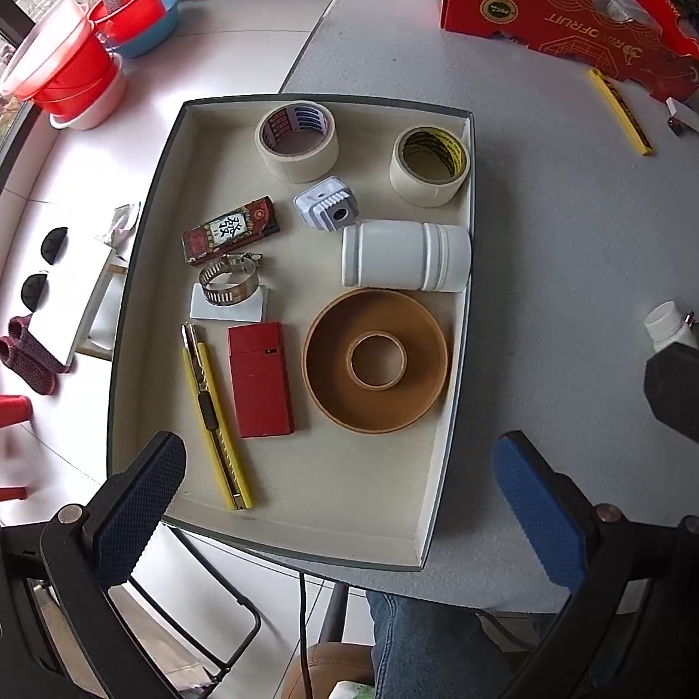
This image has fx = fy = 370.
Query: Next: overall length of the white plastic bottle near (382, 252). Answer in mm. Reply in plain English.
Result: Looks like 68 millimetres.
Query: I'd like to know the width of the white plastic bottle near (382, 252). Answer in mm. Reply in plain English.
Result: Roughly 36 millimetres.
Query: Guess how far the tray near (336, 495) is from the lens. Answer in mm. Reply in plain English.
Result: 213 millimetres from the camera.
